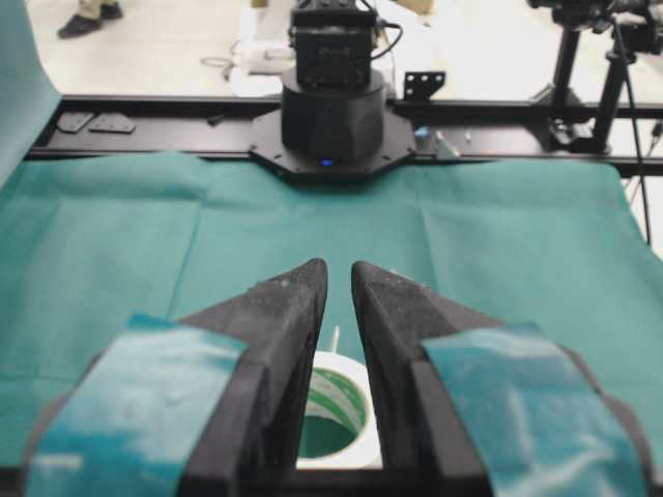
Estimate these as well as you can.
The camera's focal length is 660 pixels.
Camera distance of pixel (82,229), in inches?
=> Maybe 27.0 in.
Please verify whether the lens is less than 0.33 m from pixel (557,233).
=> No.
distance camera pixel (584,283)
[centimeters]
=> Around 61.8 cm.
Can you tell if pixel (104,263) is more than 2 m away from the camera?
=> No.
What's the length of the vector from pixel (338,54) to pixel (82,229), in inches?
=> Around 13.1 in.
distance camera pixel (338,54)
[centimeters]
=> Somewhere near 72.3 cm.
